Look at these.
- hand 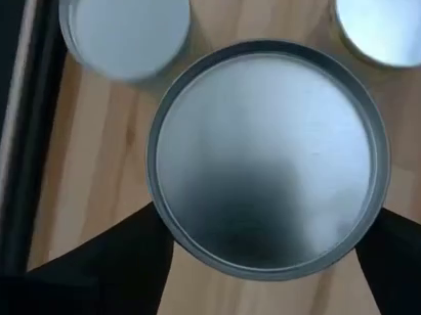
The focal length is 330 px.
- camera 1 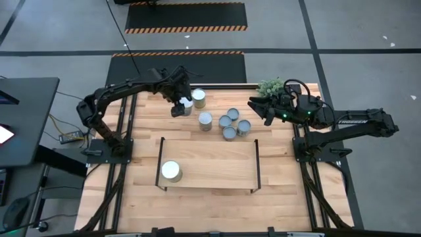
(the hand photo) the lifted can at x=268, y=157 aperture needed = 67 mm.
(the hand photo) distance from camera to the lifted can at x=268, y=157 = 93 mm.
